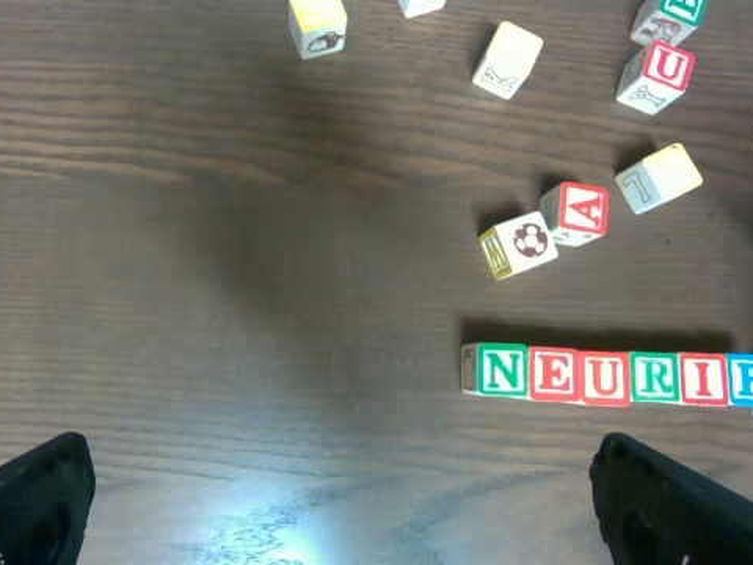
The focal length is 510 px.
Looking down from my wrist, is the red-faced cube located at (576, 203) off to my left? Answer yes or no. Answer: no
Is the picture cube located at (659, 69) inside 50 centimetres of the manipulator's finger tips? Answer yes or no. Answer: yes
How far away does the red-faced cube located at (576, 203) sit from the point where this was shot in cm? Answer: The depth is 30.5 centimetres.
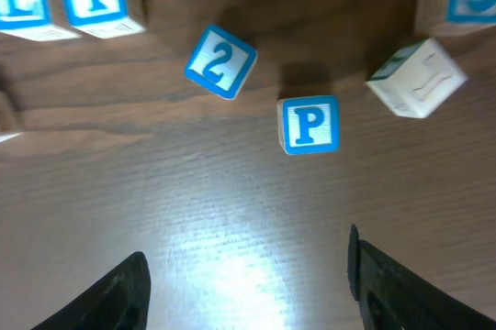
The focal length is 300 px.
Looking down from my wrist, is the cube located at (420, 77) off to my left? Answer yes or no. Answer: no
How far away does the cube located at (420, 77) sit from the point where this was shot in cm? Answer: The depth is 15.4 centimetres.
